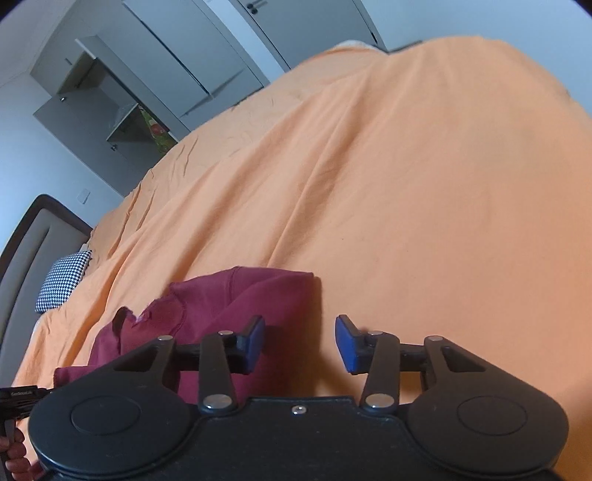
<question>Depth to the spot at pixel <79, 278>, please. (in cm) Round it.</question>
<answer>About 119 centimetres.</answer>
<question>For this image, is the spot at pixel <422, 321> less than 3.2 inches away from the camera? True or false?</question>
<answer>False.</answer>
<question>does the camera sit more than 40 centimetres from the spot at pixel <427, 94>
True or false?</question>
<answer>False.</answer>
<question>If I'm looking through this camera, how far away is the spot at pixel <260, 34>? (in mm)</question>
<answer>About 1731 millimetres.</answer>
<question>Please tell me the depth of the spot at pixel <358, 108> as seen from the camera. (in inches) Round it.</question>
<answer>About 12 inches.</answer>
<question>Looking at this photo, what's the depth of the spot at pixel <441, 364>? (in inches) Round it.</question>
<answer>About 3 inches.</answer>
